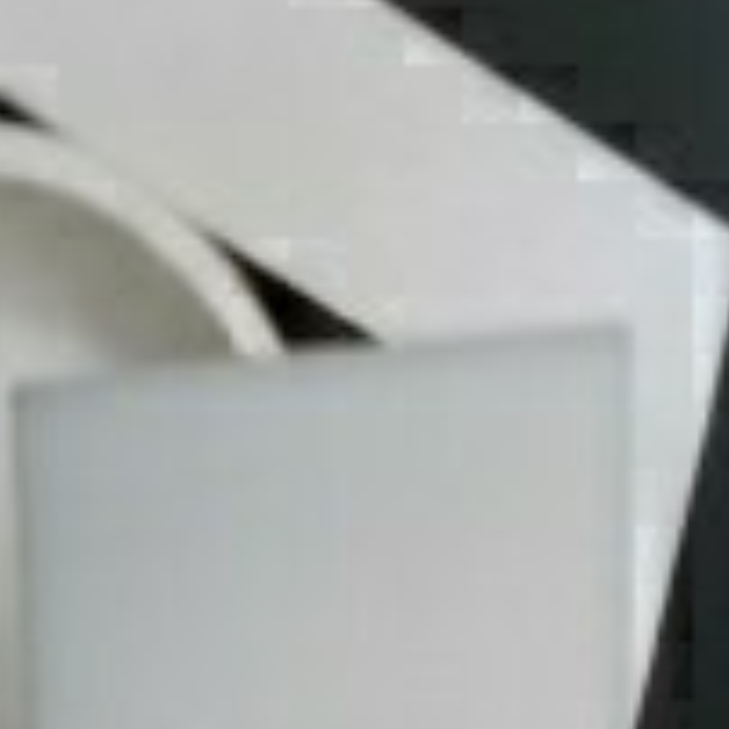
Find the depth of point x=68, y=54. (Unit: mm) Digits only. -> 127
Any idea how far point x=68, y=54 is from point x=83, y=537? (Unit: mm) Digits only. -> 39
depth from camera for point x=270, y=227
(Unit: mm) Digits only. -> 131
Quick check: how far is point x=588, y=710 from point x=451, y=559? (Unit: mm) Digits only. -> 15
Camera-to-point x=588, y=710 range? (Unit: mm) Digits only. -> 107
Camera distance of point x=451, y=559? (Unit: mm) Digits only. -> 105
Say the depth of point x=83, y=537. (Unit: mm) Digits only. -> 101
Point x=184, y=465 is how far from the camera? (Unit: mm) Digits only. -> 102
